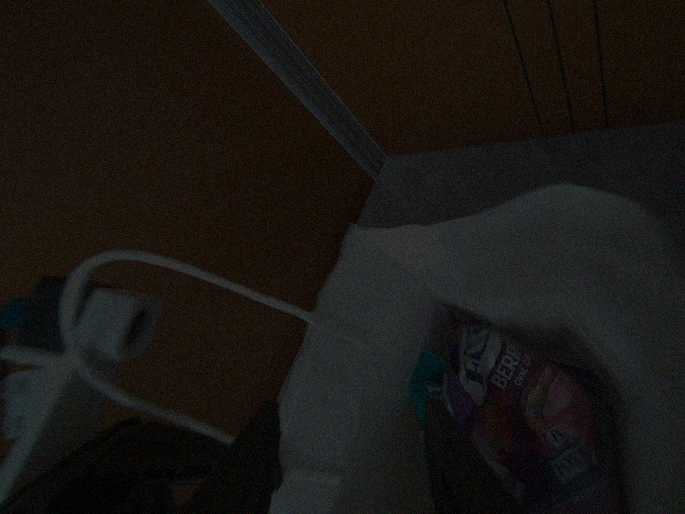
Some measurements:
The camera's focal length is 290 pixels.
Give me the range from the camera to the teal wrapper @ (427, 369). 23.2cm
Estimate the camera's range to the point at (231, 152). 49.1cm
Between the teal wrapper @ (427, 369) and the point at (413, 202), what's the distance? 37.6cm
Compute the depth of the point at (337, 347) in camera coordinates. 19.0cm
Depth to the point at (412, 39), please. 38.6cm
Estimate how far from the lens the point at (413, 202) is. 55.3cm
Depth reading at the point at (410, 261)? 21.2cm
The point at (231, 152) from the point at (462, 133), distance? 40.1cm
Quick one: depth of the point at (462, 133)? 49.6cm
